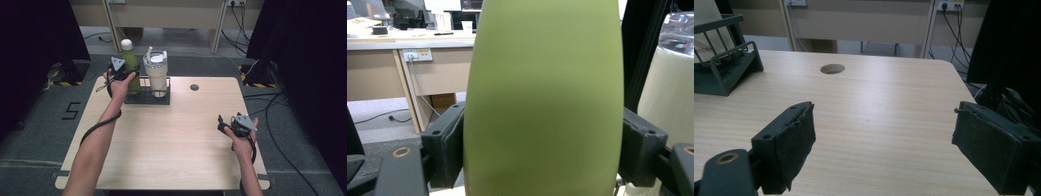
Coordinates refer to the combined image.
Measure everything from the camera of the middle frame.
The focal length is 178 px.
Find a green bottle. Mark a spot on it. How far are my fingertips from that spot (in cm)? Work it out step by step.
Where the fingertips would meet: at (535, 109), depth ≈ 11.4 cm
Green bottle: at (543, 101), depth ≈ 5.9 cm
Ahead = object depth - fingertip depth = 5.9 - 11.4 = -5.5 cm
Right of the fingertips ≈ -0.2 cm
Down from the fingertips ≈ -0.6 cm
Distance = √(ahead² + right² + down²) = √((-5.5)² + (-0.2)² + (-0.6)²) = 5.5 cm
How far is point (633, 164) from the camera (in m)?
0.071
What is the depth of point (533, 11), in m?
0.058
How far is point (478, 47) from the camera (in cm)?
6.3
